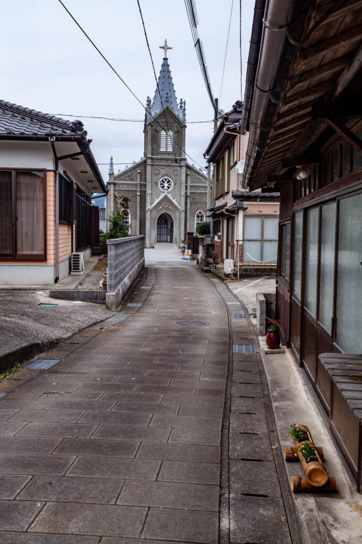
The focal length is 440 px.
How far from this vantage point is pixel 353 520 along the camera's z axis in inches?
117

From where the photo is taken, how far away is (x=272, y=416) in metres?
5.14

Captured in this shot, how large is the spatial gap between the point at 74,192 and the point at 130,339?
34.9 feet

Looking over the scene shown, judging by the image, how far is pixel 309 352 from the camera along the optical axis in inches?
233

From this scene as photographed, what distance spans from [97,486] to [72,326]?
625cm

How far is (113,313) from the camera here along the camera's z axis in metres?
11.8

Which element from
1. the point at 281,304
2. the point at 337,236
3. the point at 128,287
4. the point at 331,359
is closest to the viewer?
the point at 331,359

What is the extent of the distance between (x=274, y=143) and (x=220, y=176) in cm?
2205

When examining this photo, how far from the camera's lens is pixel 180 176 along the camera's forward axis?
51594mm

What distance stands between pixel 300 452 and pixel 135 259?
15193 mm

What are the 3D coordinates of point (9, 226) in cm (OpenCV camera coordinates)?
(-512, -136, 1308)

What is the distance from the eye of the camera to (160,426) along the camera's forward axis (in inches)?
187

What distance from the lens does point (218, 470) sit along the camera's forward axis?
12.8ft

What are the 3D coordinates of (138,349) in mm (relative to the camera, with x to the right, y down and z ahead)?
(-796, 1448, 8133)

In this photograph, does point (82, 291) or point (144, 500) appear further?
point (82, 291)

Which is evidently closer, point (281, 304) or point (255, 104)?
point (255, 104)

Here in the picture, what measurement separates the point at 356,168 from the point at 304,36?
1921mm

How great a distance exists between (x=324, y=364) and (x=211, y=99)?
50.3ft

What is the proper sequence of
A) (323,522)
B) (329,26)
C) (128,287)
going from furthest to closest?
1. (128,287)
2. (323,522)
3. (329,26)

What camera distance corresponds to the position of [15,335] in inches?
309

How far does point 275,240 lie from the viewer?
19594mm

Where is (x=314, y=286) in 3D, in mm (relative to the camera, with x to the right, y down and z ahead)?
(1738, 183, 5688)

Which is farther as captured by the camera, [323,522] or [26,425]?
[26,425]
